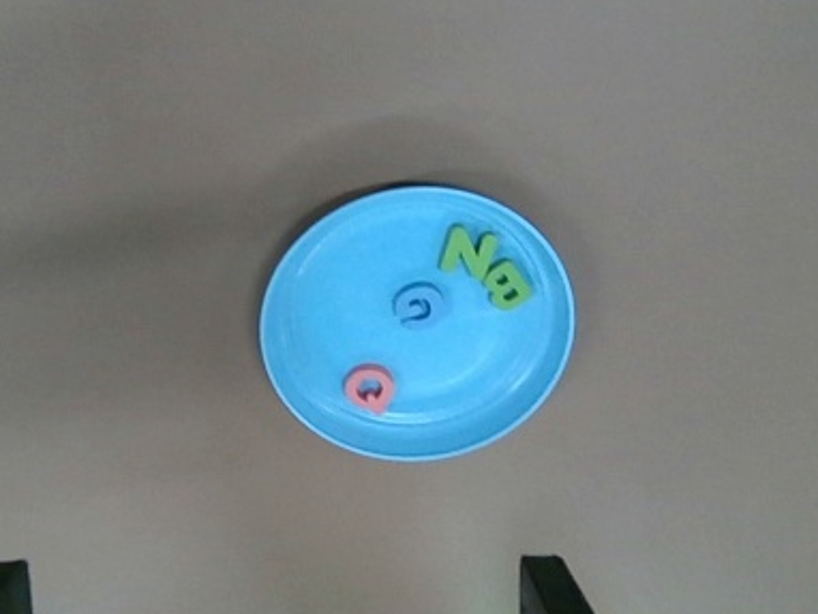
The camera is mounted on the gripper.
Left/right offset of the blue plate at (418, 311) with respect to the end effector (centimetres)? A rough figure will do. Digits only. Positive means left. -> -7
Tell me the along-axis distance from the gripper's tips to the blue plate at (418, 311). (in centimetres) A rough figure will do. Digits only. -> 37
